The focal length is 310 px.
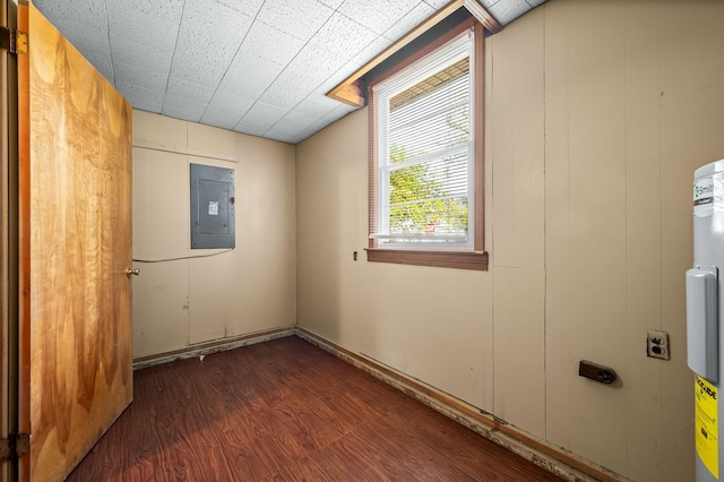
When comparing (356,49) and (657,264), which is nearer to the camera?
(657,264)

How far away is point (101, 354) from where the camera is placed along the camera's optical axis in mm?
1930

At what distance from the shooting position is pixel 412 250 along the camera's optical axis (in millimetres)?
2463

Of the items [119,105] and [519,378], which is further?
[119,105]

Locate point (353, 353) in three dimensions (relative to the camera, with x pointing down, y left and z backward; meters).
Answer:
(1.13, 0.08, -3.11)

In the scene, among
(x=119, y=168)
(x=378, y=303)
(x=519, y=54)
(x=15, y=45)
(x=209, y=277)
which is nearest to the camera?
(x=15, y=45)

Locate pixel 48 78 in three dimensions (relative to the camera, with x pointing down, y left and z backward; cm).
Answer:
(-77, 149, -148)

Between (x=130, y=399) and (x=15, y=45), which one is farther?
(x=130, y=399)

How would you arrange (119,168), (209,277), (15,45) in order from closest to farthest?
(15,45), (119,168), (209,277)

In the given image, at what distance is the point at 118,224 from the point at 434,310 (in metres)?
2.30

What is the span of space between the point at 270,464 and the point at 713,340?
1.98 m

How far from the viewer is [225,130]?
11.7ft

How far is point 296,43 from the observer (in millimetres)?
2008

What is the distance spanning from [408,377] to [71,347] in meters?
2.16

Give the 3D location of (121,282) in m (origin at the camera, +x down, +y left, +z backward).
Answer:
(0.29, 1.68, -2.17)

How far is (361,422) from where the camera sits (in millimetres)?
2107

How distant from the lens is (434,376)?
230cm

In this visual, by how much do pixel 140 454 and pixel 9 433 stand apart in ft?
2.14

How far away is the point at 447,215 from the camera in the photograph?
2.24 m

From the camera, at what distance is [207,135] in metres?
3.43

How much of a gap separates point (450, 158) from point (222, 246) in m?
2.66

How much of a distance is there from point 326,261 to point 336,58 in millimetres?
2047

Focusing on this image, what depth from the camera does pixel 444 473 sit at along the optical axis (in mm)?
1646
